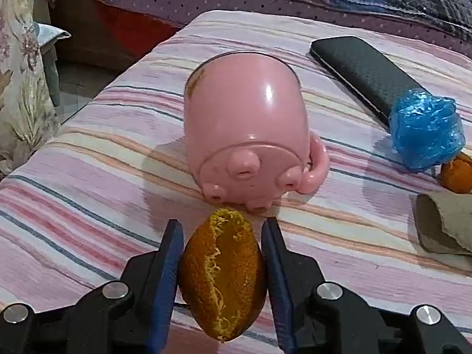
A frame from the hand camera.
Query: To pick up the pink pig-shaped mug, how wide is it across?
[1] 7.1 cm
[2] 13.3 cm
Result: 1
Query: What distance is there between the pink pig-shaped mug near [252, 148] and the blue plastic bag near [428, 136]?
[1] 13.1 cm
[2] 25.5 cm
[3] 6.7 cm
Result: 1
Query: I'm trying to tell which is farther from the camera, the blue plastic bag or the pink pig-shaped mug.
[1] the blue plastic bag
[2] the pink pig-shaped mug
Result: 1
